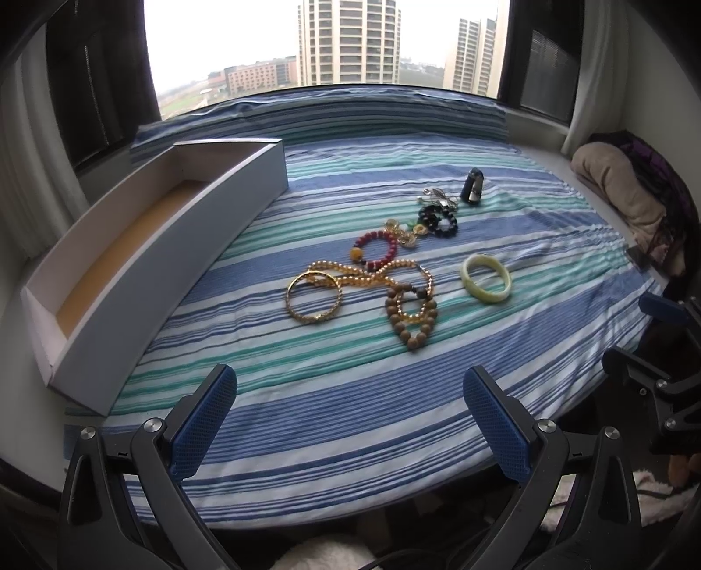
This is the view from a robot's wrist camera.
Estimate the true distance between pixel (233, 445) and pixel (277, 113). 28.1 inches
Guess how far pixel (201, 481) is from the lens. 7.1 inches
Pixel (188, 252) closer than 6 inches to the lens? nope
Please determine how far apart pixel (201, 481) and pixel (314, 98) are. 31.4 inches
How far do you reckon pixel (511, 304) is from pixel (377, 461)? 10.2 inches
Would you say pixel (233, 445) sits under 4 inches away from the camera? nope
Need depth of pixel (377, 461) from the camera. 8.1 inches
